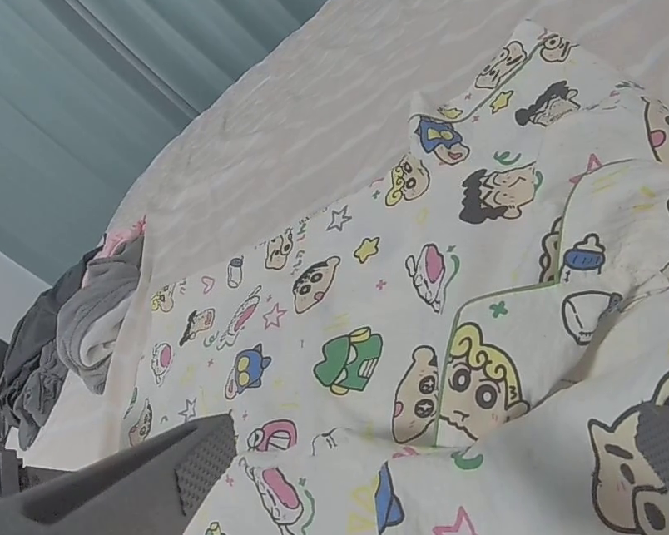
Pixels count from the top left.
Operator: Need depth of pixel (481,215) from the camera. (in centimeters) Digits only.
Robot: 24.2
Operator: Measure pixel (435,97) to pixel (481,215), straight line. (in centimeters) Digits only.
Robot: 18.2
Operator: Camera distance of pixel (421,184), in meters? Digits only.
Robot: 0.302
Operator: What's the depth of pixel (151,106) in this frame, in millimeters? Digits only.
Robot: 1667
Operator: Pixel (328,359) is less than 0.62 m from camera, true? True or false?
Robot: true
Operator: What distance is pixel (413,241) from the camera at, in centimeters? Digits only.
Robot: 28.2
